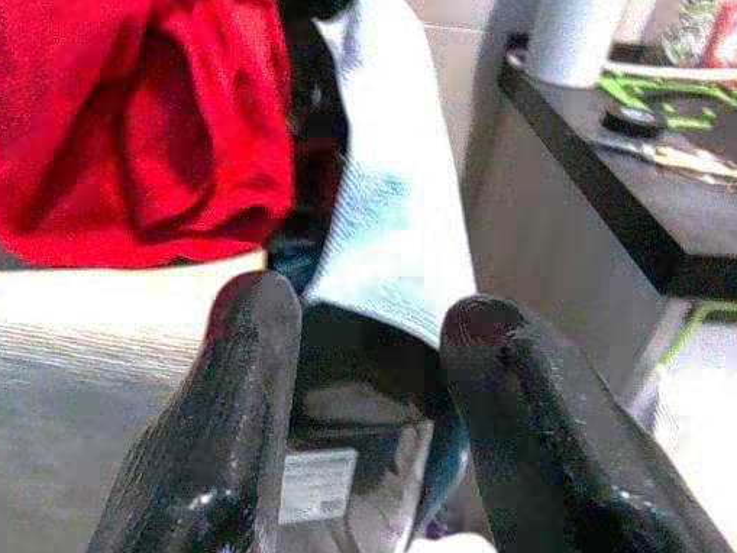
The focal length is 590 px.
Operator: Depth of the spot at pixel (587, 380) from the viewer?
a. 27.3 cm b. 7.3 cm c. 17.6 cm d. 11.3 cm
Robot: b
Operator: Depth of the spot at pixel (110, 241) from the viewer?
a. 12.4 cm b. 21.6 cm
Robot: b
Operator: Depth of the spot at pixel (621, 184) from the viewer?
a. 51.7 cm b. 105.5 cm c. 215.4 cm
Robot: a
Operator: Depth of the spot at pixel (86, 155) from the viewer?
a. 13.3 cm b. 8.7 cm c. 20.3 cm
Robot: c
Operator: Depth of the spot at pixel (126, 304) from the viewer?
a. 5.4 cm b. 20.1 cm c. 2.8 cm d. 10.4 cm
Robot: b
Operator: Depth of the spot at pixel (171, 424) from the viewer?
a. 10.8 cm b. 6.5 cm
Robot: b
